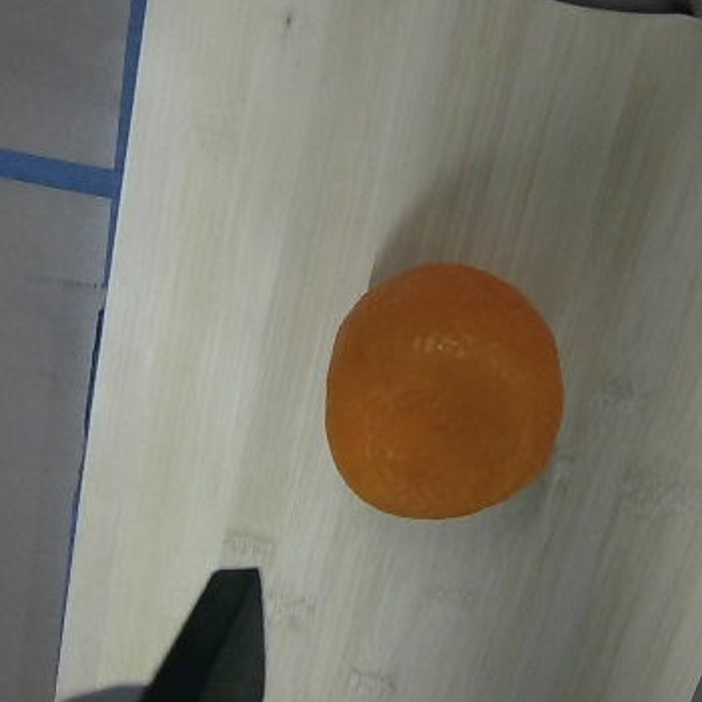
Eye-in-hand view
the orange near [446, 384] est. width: 7 cm
